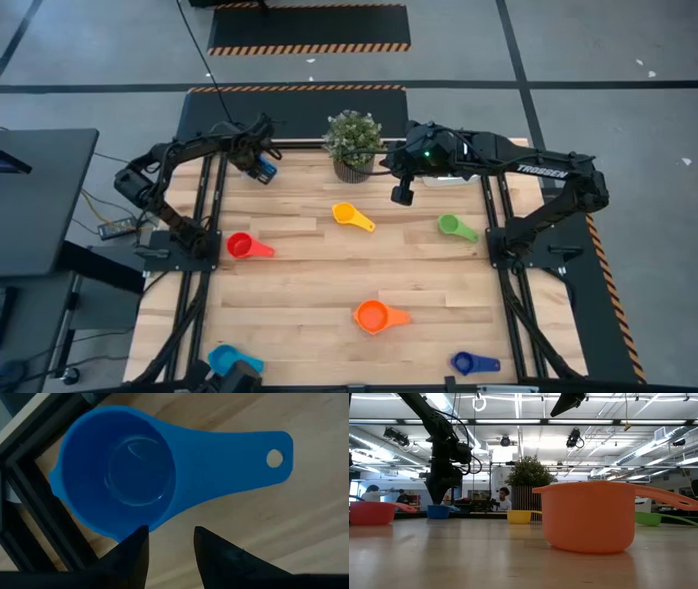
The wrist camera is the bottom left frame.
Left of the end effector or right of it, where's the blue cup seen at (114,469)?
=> Left, judging by the image.
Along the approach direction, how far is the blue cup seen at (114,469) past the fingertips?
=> 6.3 centimeters along the approach axis.
